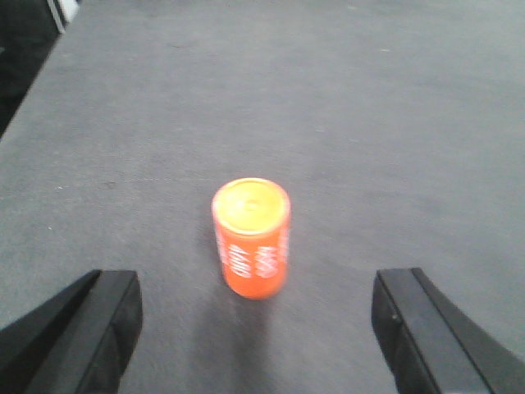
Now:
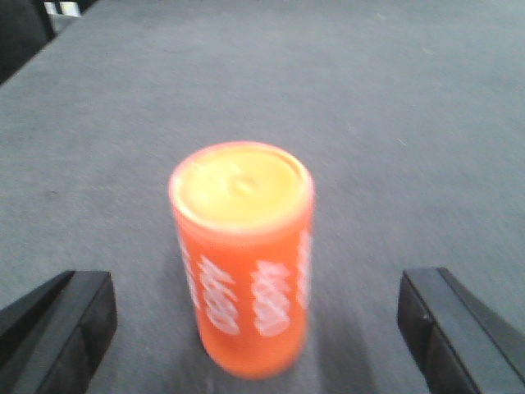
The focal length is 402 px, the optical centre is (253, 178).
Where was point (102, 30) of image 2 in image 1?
[112, 20]
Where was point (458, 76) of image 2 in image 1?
[405, 77]
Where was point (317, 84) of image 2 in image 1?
[296, 84]
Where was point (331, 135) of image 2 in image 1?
[305, 134]
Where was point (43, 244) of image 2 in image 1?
[115, 221]
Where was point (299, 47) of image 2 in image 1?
[282, 43]
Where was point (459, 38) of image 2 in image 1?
[413, 35]
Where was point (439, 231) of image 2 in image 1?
[371, 211]
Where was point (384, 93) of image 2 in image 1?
[346, 94]
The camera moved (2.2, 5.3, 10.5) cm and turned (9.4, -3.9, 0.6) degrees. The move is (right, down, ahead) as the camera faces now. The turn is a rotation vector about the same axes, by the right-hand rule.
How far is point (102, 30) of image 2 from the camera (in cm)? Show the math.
Match in image 1: (112, 20)
Lens distortion: small
With the camera's turn undone = (112, 20) rotated by (-9.4, 3.9, -0.6) degrees = (147, 96)
Parallax in y = 96 - 30 = 66 px
Pixels from centre = 96 - 178 = -82 px
Depth = (focal length × move down - pixels from centre × move ahead) / parallax = (402 × 5.3 - (-82) × 10.5) / 66 = (2130.6 - (-861)) / 66 = 2991.6 / 66 = 45.3 cm
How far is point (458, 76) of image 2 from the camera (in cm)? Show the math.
Match in image 1: (405, 77)
Lens distortion: small
With the camera's turn undone = (405, 77) rotated by (-9.4, 3.9, -0.6) degrees = (432, 141)
Parallax in y = 141 - 76 = 65 px
Pixels from centre = 141 - 178 = -37 px
Depth = (focal length × move down - pixels from centre × move ahead) / parallax = (402 × 5.3 - (-37) × 10.5) / 65 = (2130.6 - (-388.5)) / 65 = 2519.1 / 65 = 38.8 cm
